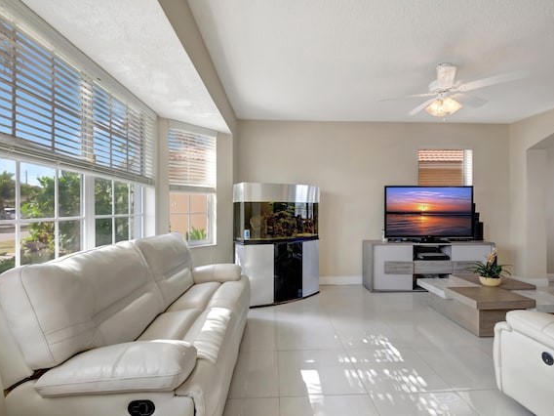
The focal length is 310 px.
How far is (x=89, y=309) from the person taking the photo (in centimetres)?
153

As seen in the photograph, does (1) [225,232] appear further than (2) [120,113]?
Yes

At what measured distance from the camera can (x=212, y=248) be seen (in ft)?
13.8

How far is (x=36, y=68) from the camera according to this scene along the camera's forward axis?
1805mm

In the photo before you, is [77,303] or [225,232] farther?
[225,232]

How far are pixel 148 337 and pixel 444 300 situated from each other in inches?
122

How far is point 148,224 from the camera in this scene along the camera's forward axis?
3573 millimetres

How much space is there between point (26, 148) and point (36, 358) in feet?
3.51

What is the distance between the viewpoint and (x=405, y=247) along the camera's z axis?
4.38 m

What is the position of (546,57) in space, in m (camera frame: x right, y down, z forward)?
(2.42, -1.35, 2.66)

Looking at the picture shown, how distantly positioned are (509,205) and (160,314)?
538 centimetres

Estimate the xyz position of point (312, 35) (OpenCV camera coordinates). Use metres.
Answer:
(0.28, -1.35, 2.40)

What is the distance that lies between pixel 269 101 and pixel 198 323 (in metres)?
2.88

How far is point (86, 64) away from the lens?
2.22 m

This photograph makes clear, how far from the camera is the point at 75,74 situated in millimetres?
2179

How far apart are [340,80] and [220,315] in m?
2.61

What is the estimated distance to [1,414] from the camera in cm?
133

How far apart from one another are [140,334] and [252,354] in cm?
98

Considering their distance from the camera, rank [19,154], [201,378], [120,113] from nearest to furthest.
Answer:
[201,378]
[19,154]
[120,113]

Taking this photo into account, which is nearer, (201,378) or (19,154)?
(201,378)

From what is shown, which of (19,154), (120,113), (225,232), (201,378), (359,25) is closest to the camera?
(201,378)

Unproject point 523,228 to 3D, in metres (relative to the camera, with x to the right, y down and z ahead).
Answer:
(3.84, 0.33, 4.65)

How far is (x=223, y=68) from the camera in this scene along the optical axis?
3.03 m
